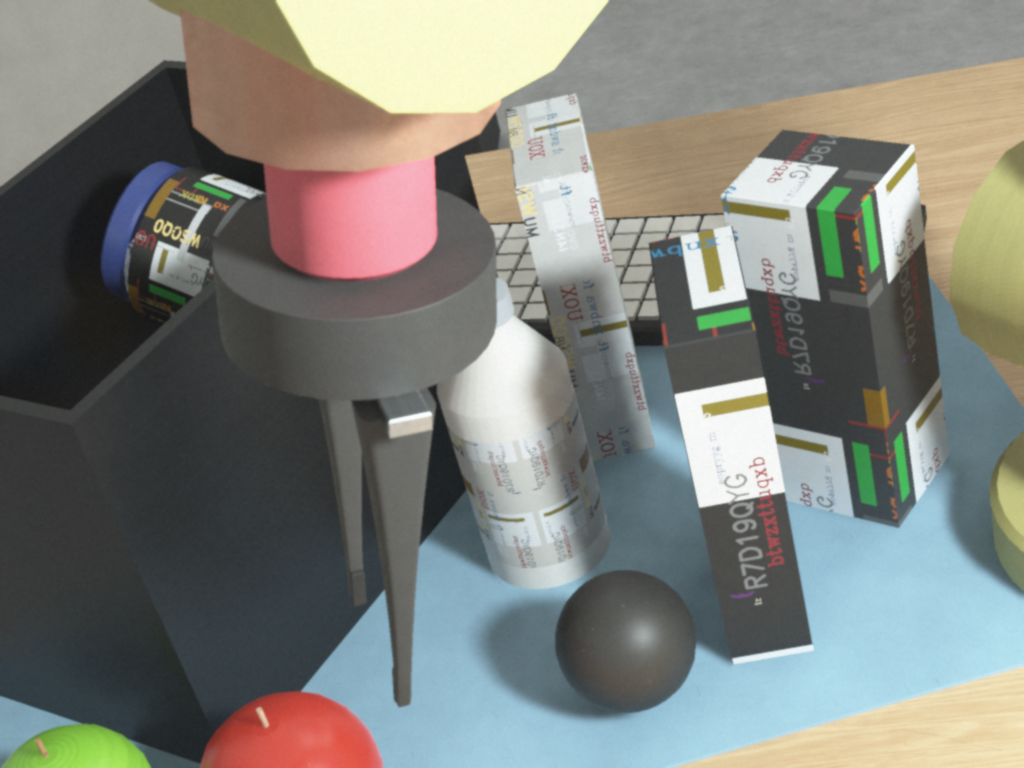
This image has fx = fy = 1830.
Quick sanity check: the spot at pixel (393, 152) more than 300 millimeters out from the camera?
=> Yes.
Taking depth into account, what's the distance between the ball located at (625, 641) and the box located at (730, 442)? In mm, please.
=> 105 millimeters.
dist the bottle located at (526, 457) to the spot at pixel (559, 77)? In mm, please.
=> 2478 millimeters.
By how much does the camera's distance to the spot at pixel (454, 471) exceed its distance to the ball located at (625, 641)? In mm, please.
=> 195 millimeters.
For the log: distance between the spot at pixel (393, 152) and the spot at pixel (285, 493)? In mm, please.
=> 459 millimeters.
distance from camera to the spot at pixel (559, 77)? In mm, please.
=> 3312 millimeters.
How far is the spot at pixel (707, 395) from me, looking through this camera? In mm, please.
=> 789 millimeters.
